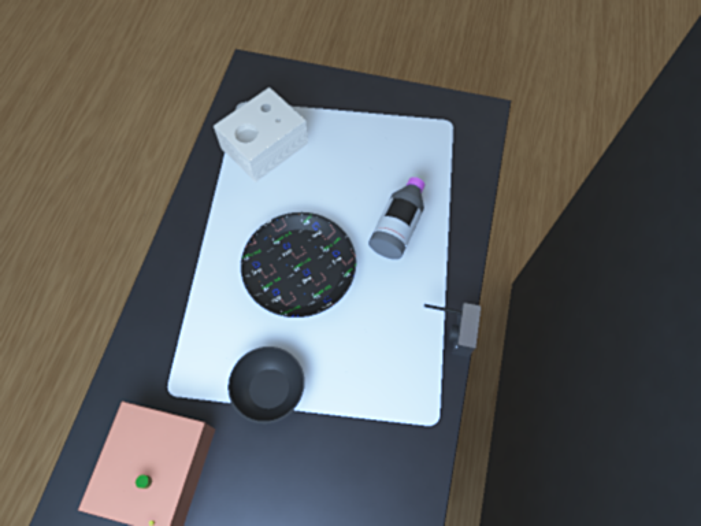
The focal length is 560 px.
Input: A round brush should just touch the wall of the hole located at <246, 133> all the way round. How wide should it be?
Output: 39 mm
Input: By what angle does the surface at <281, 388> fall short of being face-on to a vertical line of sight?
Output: 2 degrees
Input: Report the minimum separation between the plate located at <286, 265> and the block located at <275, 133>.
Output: 88 mm
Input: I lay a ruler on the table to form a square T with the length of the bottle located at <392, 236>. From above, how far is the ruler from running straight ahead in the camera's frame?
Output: 65 degrees
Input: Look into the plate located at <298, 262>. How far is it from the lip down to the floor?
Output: 15 mm
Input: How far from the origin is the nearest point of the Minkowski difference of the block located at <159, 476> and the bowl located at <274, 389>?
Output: 40 mm
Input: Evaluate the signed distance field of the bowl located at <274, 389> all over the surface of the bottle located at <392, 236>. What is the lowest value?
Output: 217 mm
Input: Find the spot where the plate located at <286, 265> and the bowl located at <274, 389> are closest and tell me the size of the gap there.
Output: 56 mm
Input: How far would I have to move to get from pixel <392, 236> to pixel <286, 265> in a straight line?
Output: 179 mm
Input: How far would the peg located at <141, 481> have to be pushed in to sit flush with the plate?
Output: 16 mm
